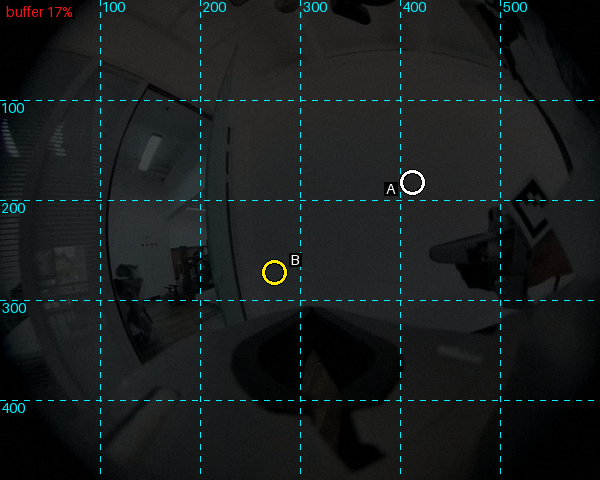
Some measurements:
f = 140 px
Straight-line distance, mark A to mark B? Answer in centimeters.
About 129.7 centimetres.
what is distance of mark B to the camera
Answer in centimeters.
It's roughly 121.3 centimetres from the lens.
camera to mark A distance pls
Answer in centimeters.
Its depth is about 80.6 centimetres.
